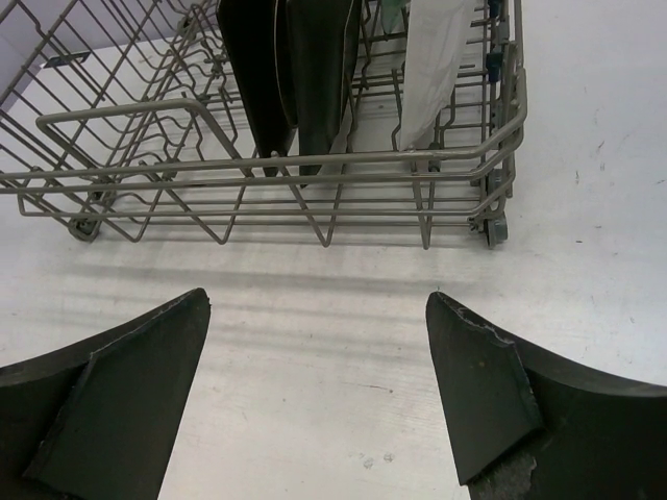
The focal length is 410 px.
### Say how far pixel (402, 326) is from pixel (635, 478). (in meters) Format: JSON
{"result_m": 0.294}

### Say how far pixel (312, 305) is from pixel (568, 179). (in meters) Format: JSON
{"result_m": 0.264}

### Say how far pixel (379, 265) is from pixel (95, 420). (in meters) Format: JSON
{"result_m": 0.317}

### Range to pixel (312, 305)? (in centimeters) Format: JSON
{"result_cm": 38.0}

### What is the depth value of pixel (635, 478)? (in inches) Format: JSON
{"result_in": 2.1}

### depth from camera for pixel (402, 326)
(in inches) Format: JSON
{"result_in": 13.6}

